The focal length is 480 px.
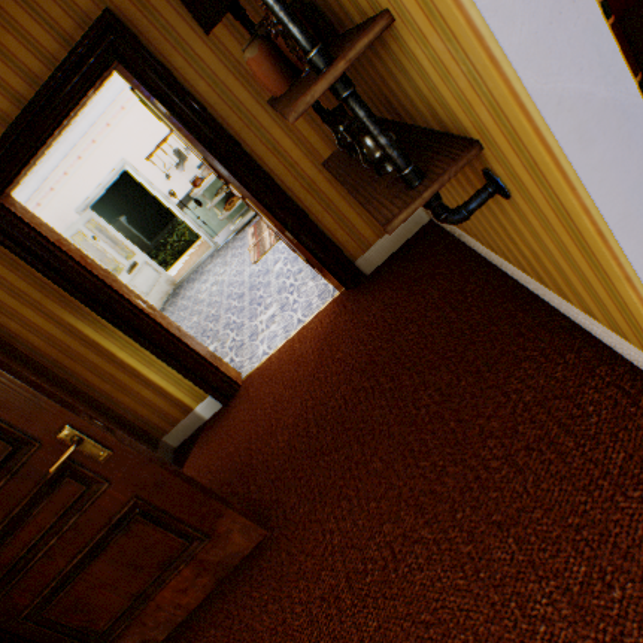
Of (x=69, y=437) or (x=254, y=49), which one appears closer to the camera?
(x=254, y=49)

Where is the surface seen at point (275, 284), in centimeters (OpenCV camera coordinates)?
(-52, -42, 546)

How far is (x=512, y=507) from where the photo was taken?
5.68ft

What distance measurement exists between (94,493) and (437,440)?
1.65m

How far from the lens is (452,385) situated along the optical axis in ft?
7.76

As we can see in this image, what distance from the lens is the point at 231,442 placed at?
365 cm

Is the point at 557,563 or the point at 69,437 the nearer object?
the point at 557,563

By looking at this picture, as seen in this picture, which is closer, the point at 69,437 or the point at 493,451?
the point at 493,451

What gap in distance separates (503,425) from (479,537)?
47cm

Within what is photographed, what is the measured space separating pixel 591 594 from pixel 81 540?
7.26ft

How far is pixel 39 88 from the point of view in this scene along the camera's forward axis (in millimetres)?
3034

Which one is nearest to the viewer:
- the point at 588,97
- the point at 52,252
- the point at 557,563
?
the point at 588,97

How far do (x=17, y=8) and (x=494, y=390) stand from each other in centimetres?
343

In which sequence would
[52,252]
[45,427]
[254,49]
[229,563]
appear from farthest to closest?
[52,252] > [229,563] > [45,427] > [254,49]

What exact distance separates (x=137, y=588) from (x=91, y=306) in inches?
79.6

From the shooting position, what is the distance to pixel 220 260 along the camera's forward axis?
8659mm

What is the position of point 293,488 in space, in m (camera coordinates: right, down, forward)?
(-0.16, 0.96, 2.73)

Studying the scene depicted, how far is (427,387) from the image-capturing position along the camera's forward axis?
8.16ft

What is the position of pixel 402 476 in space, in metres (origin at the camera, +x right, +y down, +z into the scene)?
(0.38, 0.72, 2.21)

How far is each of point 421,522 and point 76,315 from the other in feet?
9.88

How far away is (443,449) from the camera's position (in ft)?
7.01

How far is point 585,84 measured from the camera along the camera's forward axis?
998 mm

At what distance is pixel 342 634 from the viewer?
1889 mm
